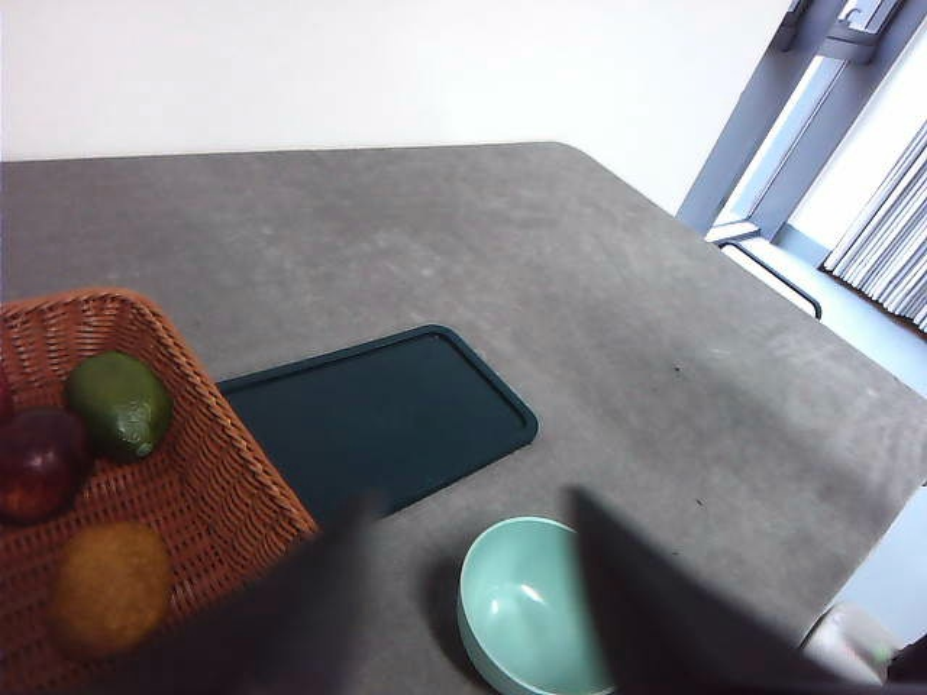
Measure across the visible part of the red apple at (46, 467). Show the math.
Actual size ≈ 6.2 cm
Edges: (46, 409), (46, 517)
Size in the image = 517 - 409 = 108 px
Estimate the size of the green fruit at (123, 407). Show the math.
Actual size ≈ 7.4 cm
Edges: (91, 357), (151, 450)
Size in the image = √((151 - 91)² + (450 - 357)²) = 111 px
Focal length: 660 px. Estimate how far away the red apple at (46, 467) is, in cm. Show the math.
Depth = focal length × actual size / size in the image = 660 × 6.2 / 108 = 37.9 cm
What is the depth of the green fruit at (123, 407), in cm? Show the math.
Depth = focal length × actual size / size in the image = 660 × 7.4 / 111 = 44.0 cm
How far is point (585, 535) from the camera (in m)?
0.102
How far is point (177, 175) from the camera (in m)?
0.731
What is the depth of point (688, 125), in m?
1.503
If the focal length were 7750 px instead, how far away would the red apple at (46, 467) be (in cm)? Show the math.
Depth = focal length × actual size / size in the image = 7750 × 6.2 / 108 = 444.9 cm
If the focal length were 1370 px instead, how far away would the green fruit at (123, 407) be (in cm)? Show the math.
Depth = focal length × actual size / size in the image = 1370 × 7.4 / 111 = 91.3 cm
